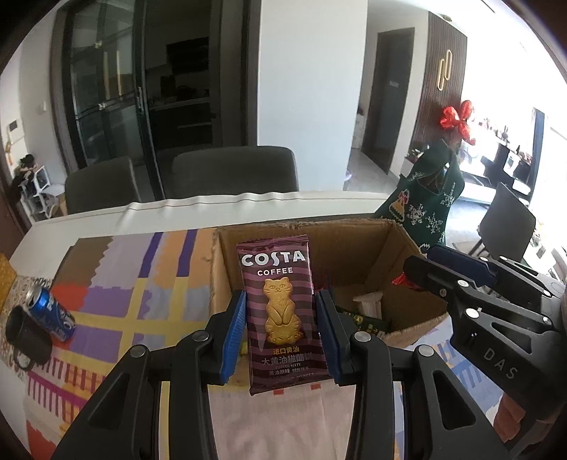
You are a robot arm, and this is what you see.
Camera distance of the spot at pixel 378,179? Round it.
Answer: 96 inches
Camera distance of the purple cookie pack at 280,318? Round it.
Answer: 4 inches
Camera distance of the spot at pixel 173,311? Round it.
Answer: 12 inches
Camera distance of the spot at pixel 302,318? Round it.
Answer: 4 inches
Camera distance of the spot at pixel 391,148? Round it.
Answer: 99 inches
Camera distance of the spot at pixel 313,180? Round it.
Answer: 56 inches
